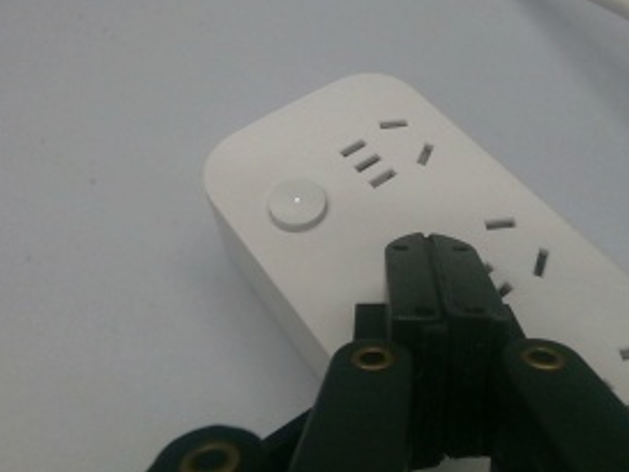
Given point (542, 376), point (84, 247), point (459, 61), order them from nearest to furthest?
point (542, 376)
point (84, 247)
point (459, 61)

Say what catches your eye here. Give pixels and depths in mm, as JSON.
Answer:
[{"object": "power strip", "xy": [526, 270], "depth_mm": 117}]

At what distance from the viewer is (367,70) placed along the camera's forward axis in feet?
0.663

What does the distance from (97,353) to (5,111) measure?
108 mm

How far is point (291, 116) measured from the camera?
0.149 metres

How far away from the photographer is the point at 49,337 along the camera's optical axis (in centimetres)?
14.8

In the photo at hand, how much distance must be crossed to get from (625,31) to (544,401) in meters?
0.219

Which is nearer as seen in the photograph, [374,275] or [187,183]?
[374,275]

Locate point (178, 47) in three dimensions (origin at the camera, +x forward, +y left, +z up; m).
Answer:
(0.214, 0.055, 0.078)

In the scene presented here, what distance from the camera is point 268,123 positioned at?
0.483 ft

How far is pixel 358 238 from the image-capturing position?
0.409 feet

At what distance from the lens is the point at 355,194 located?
0.435 feet

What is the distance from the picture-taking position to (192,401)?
13.6 centimetres

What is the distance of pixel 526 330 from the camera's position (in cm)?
10.9

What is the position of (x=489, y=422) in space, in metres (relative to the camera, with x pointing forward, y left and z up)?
(0.071, -0.026, -0.028)

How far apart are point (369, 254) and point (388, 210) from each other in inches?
0.57

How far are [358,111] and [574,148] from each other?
0.284 ft
